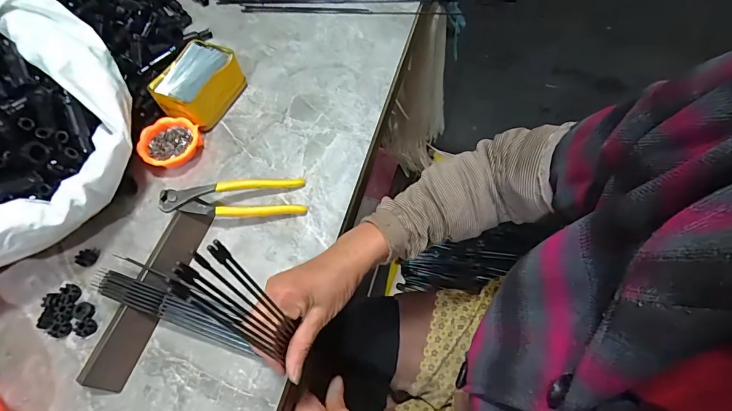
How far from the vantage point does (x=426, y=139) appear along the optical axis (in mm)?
1214

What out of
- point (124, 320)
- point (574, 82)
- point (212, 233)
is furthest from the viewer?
point (574, 82)

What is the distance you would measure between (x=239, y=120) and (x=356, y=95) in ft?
0.580

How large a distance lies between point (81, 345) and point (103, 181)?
177 millimetres

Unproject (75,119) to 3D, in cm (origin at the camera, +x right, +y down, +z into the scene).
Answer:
(-33.7, -10.0, 44.2)

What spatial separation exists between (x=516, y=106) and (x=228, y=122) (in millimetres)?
1357

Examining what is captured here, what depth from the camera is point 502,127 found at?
5.334 feet

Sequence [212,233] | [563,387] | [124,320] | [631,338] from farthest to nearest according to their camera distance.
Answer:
1. [212,233]
2. [124,320]
3. [563,387]
4. [631,338]

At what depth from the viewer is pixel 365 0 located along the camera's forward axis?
0.682m

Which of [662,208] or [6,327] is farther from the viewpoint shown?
[6,327]

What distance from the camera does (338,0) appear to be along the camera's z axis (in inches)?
27.27

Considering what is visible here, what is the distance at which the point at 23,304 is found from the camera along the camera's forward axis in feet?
1.435

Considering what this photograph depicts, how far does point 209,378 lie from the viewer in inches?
15.38

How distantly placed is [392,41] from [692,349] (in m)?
0.577

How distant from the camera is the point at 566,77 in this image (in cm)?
171.4

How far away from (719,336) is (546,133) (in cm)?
24.5

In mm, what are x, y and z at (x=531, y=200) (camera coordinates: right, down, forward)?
(160, -5, 375)

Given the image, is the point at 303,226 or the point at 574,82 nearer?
the point at 303,226

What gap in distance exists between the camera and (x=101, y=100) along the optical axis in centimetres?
45.8

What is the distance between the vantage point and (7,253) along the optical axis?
15.06 inches

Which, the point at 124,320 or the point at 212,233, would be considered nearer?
the point at 124,320

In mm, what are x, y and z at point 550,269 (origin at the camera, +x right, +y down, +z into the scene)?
(134, 46, 281)

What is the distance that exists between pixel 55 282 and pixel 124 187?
13.2cm
